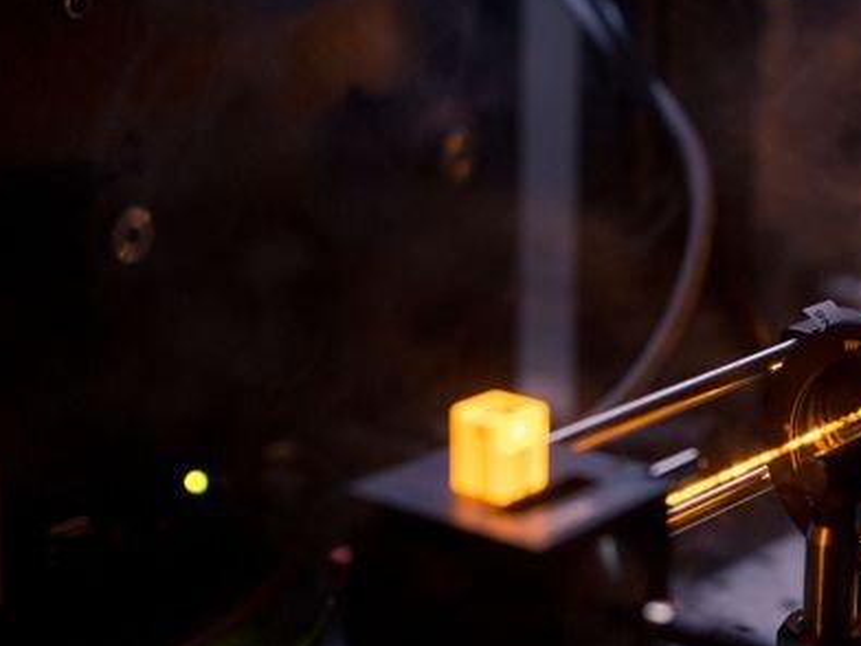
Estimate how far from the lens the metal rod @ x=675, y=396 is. 29.3 in.
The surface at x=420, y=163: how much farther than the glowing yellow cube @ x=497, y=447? It's 13.4 in deeper.
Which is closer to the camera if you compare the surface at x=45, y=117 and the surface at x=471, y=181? The surface at x=45, y=117, it seems.
